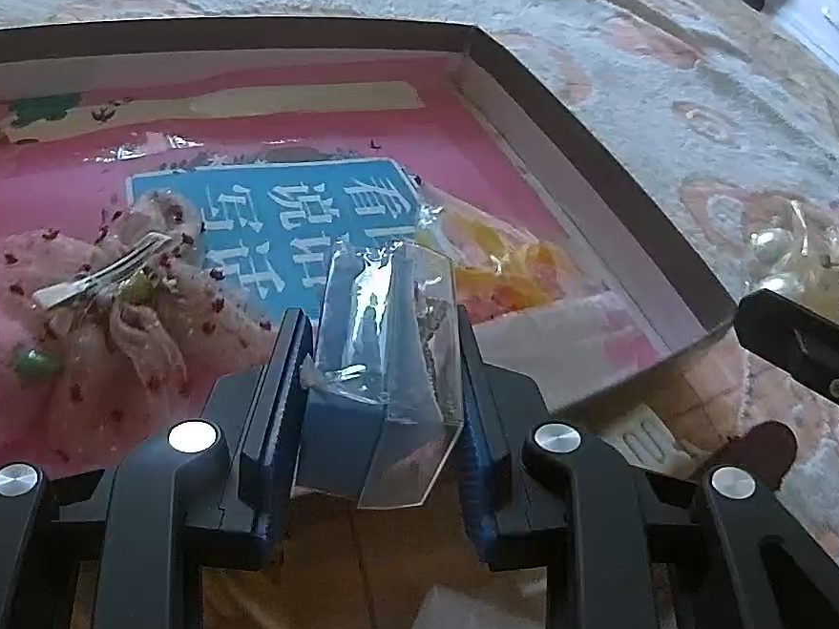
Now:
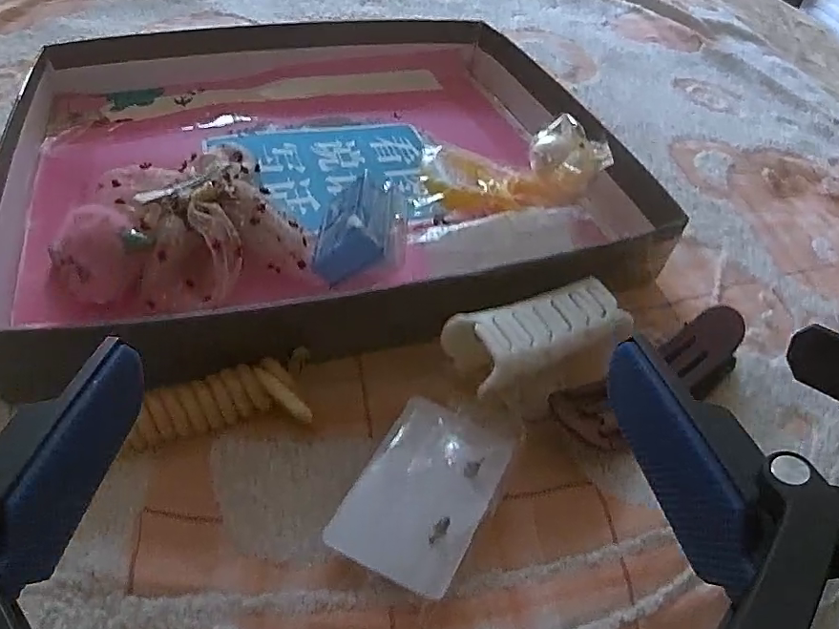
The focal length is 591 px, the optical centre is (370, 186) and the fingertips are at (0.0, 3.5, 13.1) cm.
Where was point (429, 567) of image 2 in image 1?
out of view
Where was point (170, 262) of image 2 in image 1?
[86, 401]
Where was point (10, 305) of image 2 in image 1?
out of view
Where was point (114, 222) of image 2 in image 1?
[4, 340]
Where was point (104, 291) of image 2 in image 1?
out of view
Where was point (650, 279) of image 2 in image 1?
[682, 375]
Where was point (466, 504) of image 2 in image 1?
out of view
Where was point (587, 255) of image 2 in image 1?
[637, 378]
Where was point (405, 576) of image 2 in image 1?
out of view
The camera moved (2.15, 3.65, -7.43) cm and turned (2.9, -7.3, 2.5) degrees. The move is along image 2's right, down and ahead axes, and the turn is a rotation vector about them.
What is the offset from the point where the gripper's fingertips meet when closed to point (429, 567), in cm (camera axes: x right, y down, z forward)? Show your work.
Match in image 1: out of view, so can't triangulate
Depth ≈ 14.4 cm
Right of the camera ≈ 1.7 cm
Down from the camera ≈ 11.0 cm
From the fingertips = (right, down, depth) - fingertips = (1.7, 11.0, 14.4) - (0.0, 3.5, 13.1) = (1.7, 7.5, 1.3) cm
Between the fingers? no
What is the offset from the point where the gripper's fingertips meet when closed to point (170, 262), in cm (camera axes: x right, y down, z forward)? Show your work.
Match in image 1: (86, 401)
Lens distortion: too large to triangulate
Depth ≈ 21.2 cm
Right of the camera ≈ -7.5 cm
Down from the camera ≈ 2.9 cm
From the fingertips = (right, down, depth) - fingertips = (-7.5, 2.9, 21.2) - (0.0, 3.5, 13.1) = (-7.5, -0.6, 8.1) cm
Between the fingers? no
